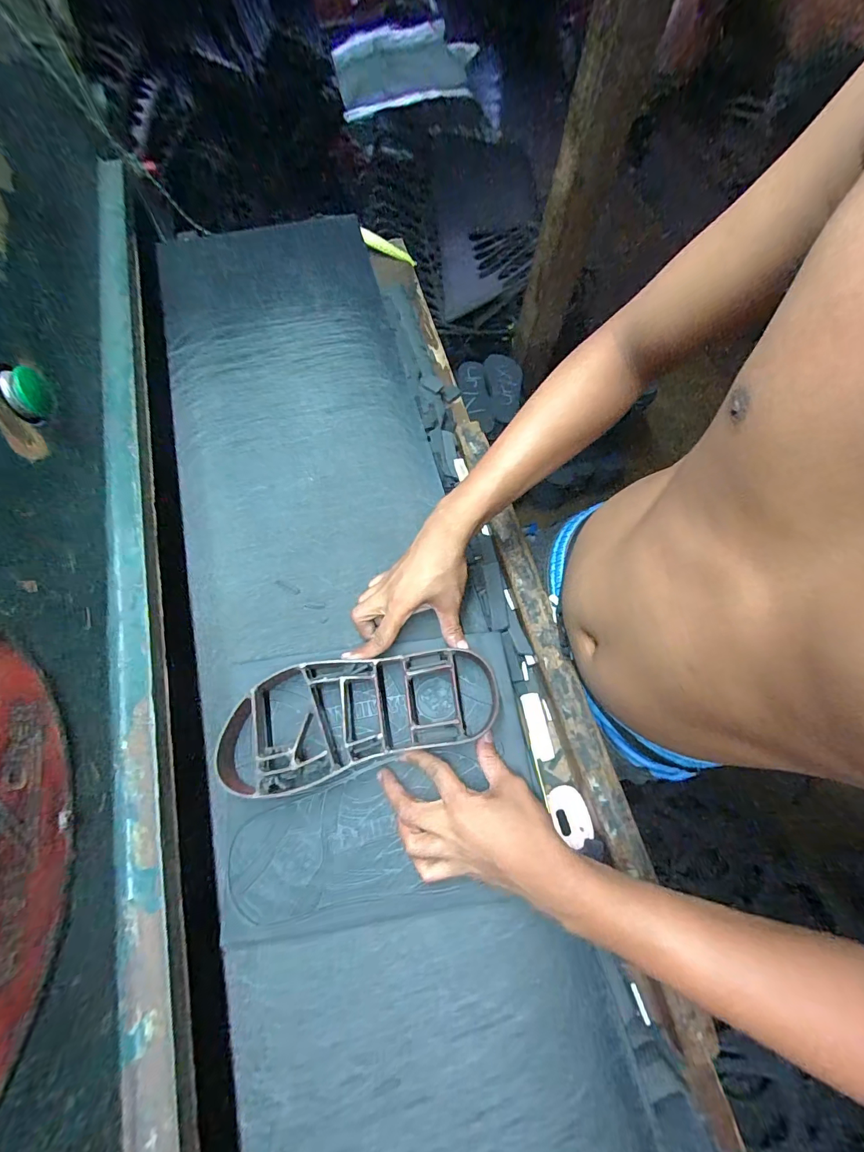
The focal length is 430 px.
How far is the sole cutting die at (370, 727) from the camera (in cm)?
41.4
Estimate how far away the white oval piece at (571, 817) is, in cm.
46.1
